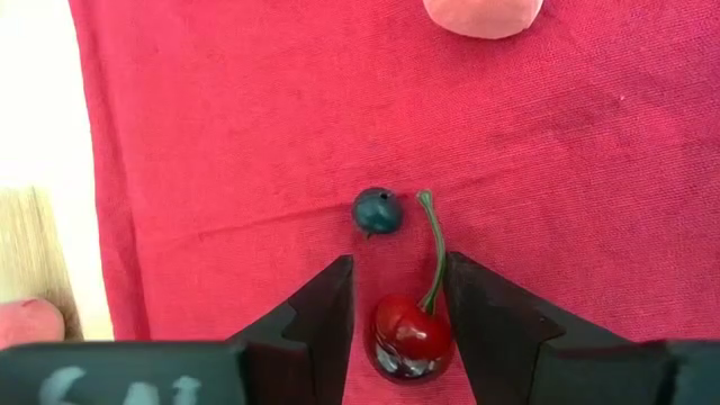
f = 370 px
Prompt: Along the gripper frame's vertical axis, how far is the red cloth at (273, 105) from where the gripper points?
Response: 0.045 metres up

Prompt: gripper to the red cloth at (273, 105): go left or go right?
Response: left

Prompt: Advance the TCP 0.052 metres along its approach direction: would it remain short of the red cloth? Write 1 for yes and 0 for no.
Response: 0

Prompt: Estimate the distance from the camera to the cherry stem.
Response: approximately 0.105 metres

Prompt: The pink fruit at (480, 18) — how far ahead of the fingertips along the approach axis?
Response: approximately 0.006 metres

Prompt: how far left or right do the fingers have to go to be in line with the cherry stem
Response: 0.008 metres right

